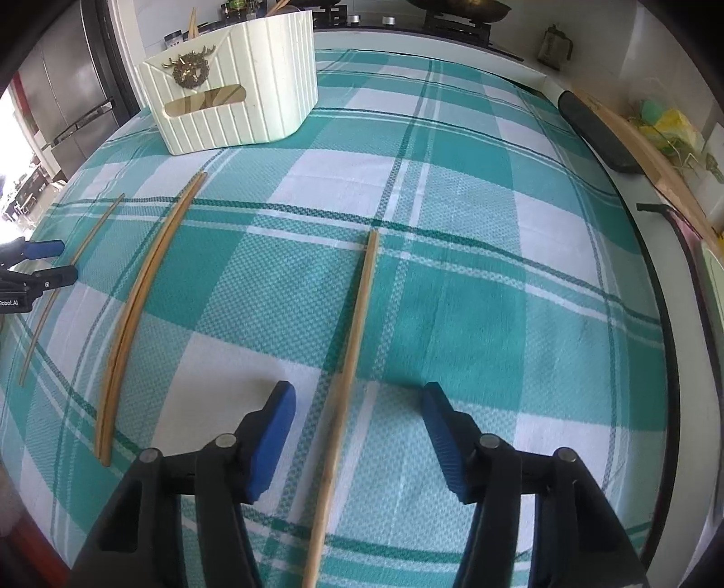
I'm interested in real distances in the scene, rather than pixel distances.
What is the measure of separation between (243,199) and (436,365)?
17.1 centimetres

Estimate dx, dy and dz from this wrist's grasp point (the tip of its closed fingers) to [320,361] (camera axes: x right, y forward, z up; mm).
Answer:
(-18, 1, 13)

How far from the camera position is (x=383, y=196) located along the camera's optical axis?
0.18 meters

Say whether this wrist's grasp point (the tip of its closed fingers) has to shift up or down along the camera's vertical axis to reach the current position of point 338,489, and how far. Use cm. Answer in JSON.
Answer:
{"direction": "down", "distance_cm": 4.1}

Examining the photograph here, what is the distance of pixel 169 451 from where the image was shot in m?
0.11

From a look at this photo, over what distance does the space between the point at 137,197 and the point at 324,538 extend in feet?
1.02

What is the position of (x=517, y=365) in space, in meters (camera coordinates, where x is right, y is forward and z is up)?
(0.084, 0.126, -0.028)

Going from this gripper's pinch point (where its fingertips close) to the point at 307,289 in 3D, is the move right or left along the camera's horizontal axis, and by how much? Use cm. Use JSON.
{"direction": "left", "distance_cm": 2.7}

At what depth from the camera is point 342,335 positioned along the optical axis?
13.6 centimetres

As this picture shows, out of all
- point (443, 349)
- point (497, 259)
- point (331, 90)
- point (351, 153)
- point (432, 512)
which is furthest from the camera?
point (331, 90)

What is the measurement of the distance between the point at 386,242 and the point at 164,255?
15.3cm

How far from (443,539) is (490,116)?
1.339ft

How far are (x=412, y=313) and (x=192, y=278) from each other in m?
0.13

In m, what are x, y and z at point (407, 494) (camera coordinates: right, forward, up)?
(0.022, 0.102, -0.080)

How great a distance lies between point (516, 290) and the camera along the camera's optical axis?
146mm

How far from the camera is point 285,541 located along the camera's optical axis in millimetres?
92

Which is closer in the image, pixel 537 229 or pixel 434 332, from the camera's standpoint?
pixel 434 332

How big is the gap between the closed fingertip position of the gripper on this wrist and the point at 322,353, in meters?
0.03

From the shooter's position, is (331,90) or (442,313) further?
(331,90)

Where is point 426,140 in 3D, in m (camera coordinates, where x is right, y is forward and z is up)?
(0.064, 0.214, 0.157)

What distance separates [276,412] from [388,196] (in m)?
0.15

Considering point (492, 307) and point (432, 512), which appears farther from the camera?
point (492, 307)

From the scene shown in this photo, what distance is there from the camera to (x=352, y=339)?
0.13 m

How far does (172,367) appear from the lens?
0.415 feet

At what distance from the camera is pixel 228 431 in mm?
114

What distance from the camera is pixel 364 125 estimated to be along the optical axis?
8.91 inches

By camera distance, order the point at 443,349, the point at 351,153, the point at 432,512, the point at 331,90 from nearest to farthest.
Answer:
the point at 432,512
the point at 443,349
the point at 351,153
the point at 331,90
